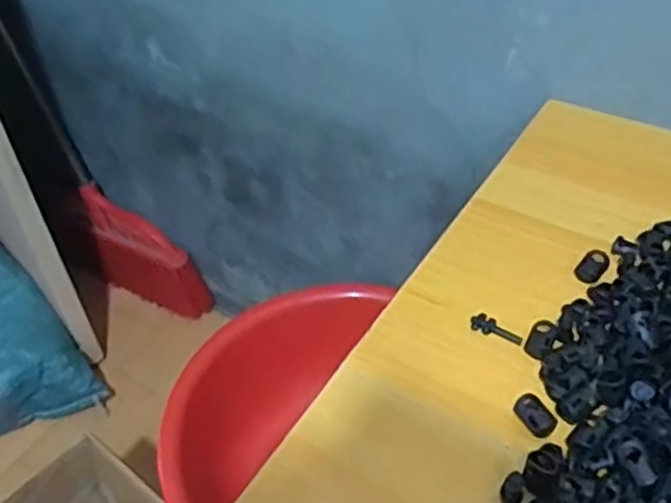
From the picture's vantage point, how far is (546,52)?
0.541 m

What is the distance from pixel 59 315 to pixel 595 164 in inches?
27.44

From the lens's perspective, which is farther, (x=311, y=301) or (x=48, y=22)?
(x=48, y=22)

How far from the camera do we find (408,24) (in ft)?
1.934

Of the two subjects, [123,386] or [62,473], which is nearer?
[62,473]

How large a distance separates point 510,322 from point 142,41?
1.878ft

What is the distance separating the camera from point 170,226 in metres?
1.010

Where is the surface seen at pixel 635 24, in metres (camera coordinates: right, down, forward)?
(0.197, -0.149, 0.492)

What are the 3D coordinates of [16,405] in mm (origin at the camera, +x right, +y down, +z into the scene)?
(-406, 197, 919)

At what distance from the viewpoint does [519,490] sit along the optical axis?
331mm

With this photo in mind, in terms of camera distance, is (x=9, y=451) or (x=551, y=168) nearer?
(x=551, y=168)

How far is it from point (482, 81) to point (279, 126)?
0.236 meters

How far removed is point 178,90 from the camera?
2.673 feet

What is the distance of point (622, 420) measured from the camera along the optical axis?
34.7 centimetres

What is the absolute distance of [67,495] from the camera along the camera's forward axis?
27.60 inches

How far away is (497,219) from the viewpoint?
46.7 cm

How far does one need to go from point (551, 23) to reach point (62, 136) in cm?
69.1

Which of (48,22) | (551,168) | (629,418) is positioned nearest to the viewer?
(629,418)

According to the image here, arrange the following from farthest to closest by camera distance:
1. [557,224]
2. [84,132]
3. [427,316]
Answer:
[84,132] → [557,224] → [427,316]

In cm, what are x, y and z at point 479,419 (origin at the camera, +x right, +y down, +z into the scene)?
(7.0, 8.2, 36.2)

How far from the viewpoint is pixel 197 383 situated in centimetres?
73.0

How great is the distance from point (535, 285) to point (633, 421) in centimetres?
10.0

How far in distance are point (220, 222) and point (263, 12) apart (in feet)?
1.068
